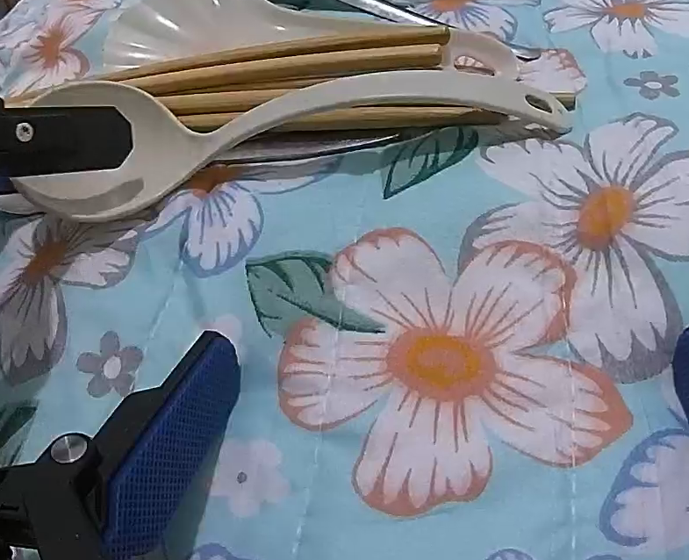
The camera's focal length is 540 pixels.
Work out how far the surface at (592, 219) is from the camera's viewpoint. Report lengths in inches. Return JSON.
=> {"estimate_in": 4.7}
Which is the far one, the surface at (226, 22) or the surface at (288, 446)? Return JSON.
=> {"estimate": "surface at (226, 22)"}
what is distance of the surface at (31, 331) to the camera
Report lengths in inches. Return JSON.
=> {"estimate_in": 5.3}
